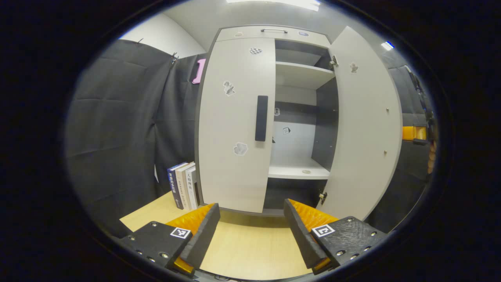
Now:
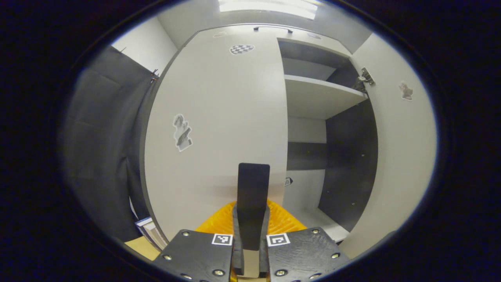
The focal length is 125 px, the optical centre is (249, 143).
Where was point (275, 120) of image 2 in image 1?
[271, 84]
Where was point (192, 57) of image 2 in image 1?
[228, 52]
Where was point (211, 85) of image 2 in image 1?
[243, 69]
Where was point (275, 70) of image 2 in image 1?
[272, 62]
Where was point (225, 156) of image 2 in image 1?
[251, 97]
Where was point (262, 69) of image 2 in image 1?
[267, 62]
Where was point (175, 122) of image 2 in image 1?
[226, 85]
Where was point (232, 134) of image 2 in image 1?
[254, 89]
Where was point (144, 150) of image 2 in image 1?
[206, 99]
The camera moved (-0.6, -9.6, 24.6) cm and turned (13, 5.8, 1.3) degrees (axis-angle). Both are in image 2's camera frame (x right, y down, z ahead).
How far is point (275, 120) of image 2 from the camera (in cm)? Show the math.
In image 1: (271, 84)
Lens distortion: too large to triangulate
Depth by eye ≈ 16.2 cm
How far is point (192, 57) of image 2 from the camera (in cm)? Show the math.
In image 1: (228, 52)
Lens distortion: too large to triangulate
Depth by eye ≈ 19.3 cm
